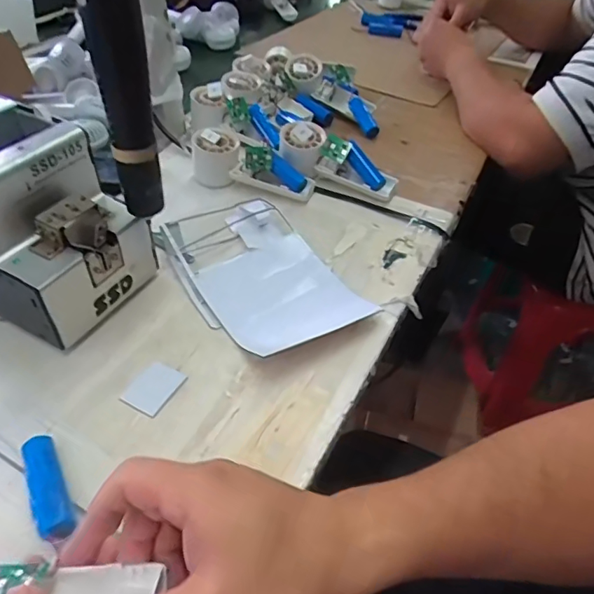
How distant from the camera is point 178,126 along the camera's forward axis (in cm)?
69.9

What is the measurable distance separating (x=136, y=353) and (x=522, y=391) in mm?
842

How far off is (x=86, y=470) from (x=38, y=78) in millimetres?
670

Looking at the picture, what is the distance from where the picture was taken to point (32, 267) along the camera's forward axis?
395 mm

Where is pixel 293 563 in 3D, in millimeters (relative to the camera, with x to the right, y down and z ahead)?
(-2, 123, 227)

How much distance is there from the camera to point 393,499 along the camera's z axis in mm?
269

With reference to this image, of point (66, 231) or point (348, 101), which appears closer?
point (66, 231)

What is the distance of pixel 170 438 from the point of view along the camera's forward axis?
0.381 metres

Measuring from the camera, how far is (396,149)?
0.696 m

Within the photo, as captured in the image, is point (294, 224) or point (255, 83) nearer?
point (294, 224)

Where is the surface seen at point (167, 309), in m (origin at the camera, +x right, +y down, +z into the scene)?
(-0.125, 0.012, 0.474)

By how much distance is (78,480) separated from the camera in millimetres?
356

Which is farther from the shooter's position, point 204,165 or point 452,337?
point 452,337

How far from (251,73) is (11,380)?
548 mm

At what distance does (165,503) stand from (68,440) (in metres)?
0.172

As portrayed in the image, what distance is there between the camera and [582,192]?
2.497 ft

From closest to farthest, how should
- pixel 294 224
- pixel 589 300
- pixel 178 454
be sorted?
pixel 178 454
pixel 294 224
pixel 589 300

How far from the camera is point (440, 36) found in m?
0.813

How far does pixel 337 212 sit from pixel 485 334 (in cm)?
89.7

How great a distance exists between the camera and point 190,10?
995 millimetres

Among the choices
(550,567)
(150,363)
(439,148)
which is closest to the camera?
(550,567)

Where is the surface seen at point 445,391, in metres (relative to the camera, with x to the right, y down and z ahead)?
(0.291, 0.184, 0.963)

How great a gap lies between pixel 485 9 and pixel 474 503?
984mm
